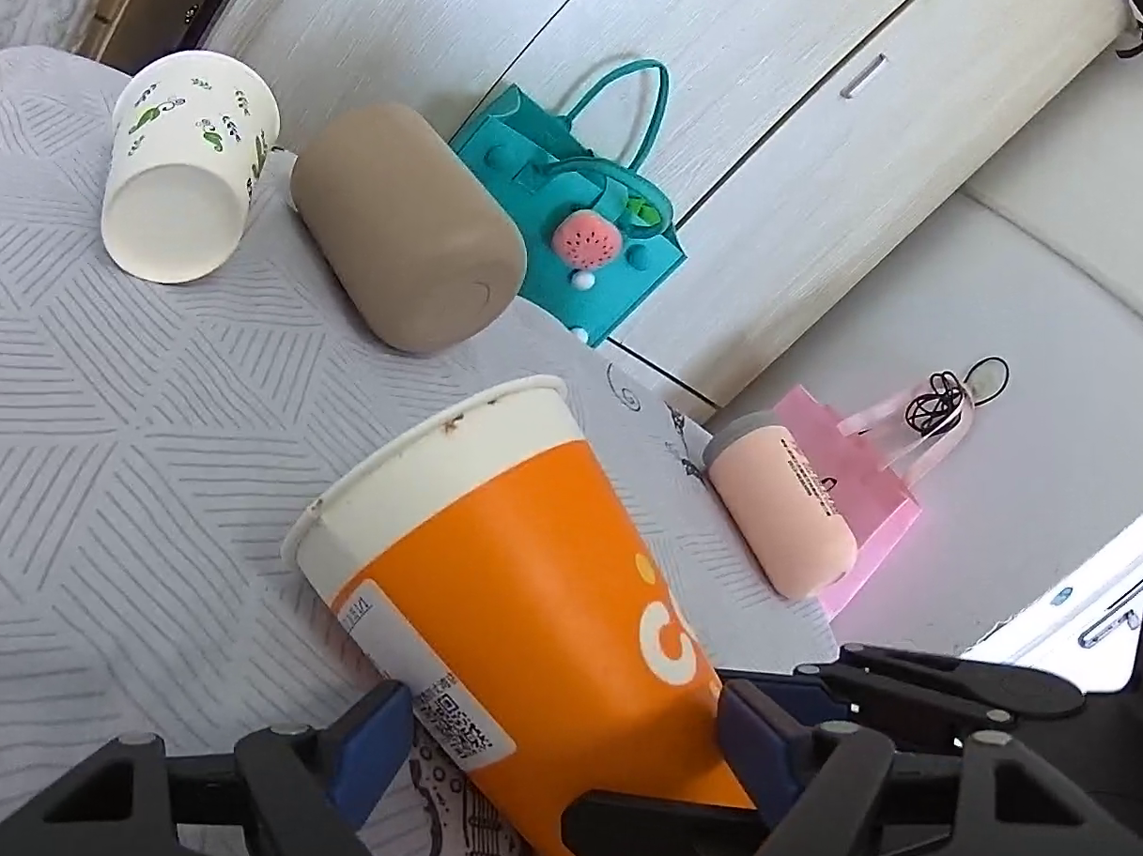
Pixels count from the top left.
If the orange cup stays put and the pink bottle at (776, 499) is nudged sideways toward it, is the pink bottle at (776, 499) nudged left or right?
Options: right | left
left
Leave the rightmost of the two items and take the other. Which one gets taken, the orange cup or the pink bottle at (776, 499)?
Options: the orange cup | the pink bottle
the orange cup
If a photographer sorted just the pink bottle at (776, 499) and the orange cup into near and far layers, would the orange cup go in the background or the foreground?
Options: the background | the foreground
the foreground
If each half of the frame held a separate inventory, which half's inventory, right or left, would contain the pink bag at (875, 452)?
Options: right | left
right
